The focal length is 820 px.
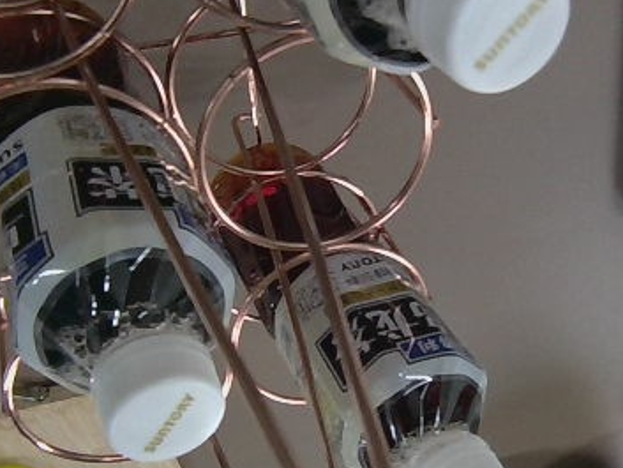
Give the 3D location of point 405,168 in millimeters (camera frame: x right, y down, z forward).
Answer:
(60, -41, 522)

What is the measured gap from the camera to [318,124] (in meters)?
0.491

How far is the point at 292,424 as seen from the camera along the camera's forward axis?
0.682m

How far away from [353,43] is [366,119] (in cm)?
24.8

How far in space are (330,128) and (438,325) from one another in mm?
208

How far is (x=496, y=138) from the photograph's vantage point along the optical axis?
1.699ft

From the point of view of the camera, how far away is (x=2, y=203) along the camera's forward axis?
307 mm

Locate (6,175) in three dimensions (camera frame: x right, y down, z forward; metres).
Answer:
(-0.115, -0.022, 0.320)

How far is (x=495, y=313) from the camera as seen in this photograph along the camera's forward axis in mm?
631

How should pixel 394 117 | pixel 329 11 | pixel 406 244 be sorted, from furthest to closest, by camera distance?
pixel 406 244 → pixel 394 117 → pixel 329 11

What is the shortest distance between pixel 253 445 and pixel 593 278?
313 mm

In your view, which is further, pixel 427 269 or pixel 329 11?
pixel 427 269

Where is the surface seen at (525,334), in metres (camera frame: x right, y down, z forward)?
(0.173, 0.081, 0.653)

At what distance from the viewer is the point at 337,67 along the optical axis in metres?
0.468

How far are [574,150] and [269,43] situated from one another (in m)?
0.217

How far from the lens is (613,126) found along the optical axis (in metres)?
0.525

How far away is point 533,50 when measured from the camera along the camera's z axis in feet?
0.754

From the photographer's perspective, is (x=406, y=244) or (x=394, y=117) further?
(x=406, y=244)

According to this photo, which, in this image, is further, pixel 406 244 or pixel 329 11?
pixel 406 244

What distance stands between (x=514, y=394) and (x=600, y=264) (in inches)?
6.23

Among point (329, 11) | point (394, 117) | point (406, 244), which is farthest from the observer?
point (406, 244)

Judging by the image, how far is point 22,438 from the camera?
617 millimetres

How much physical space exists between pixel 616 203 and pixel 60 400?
0.421m
